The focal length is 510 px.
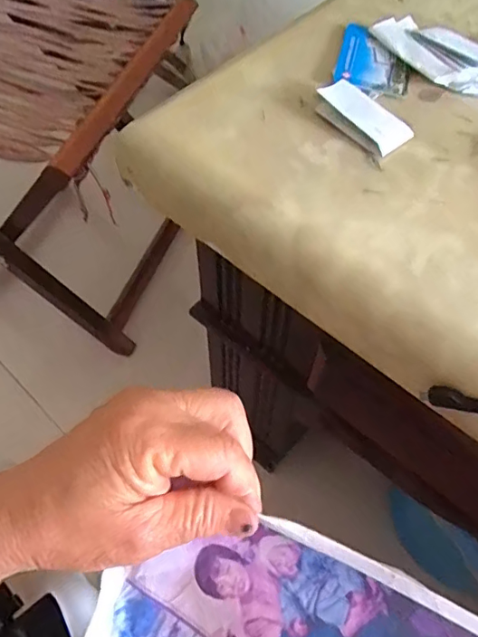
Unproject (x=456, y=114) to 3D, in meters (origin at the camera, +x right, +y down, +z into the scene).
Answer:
(0.155, -0.146, 0.360)

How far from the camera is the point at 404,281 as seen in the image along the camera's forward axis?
0.917 ft

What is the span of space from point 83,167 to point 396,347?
1.303 ft

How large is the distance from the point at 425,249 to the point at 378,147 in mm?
86

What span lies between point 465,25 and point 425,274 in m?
0.284

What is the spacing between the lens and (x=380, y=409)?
0.369 metres

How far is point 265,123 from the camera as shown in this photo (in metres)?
0.351

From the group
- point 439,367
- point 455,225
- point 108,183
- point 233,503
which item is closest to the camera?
point 233,503

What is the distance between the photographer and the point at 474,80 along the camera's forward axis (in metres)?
0.376

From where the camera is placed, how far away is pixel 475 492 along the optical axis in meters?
0.361

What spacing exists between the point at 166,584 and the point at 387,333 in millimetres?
172

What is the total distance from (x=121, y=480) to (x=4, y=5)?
77.7 cm

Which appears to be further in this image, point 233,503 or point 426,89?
point 426,89

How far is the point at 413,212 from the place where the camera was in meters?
0.308

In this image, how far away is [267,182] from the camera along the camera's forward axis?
1.044 feet

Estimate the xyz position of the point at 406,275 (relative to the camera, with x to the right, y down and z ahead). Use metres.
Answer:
(0.093, -0.024, 0.281)

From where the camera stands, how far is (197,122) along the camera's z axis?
1.133ft

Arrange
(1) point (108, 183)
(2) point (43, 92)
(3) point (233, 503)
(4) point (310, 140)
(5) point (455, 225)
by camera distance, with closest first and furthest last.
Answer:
(3) point (233, 503), (5) point (455, 225), (4) point (310, 140), (2) point (43, 92), (1) point (108, 183)

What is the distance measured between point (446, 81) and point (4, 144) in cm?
44.7

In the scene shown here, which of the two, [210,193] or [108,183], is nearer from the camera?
[210,193]

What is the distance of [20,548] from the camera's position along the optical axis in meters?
0.201

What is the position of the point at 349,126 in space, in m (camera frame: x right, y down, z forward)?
(0.076, -0.132, 0.347)

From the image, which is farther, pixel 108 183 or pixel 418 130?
pixel 108 183
